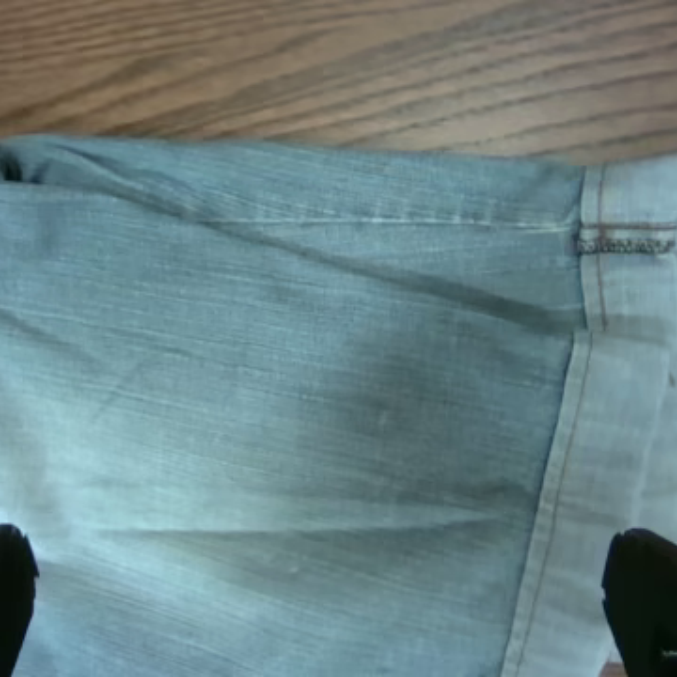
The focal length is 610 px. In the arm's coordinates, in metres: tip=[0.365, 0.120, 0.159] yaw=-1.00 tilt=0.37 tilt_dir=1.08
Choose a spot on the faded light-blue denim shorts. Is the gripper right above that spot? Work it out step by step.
Faded light-blue denim shorts: at (292, 367)
Going straight down, the gripper lands at: (392, 376)
Error right in the image ≈ -0.043 m
Error up in the image ≈ 0.003 m
Image right, in the arm's axes = (cos(yaw), sin(yaw)) = (cos(-1.00), sin(-1.00)) = (0.540, -0.841)
Image up, in the arm's axes = (-sin(yaw), cos(yaw)) = (0.841, 0.540)
Move = error right × image right + error up × image up = -0.043 × (0.540, -0.841) + 0.003 × (0.841, 0.540) = (-0.021, 0.038) m
Target = tip + move = (0.365, 0.120) + (-0.021, 0.038) = (0.344, 0.158) m
Length of the move = √((-0.021)² + 0.038²) = 0.043 m
Lined up (within 0.02 m)? 0.043 ≥ 0.02, so no
